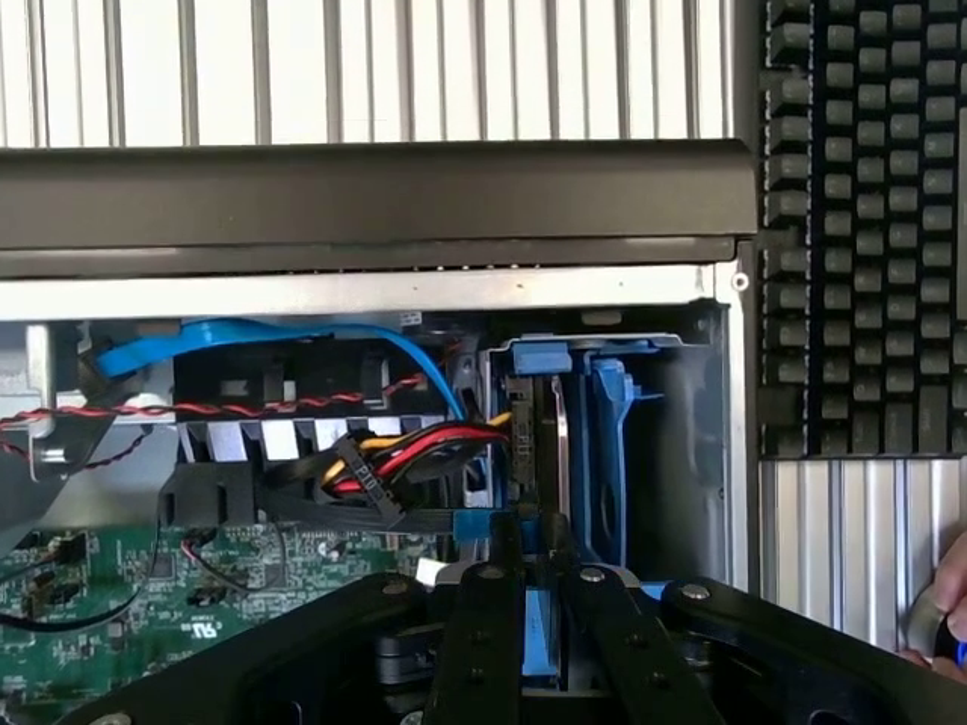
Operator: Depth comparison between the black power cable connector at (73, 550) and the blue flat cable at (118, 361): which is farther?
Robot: The black power cable connector
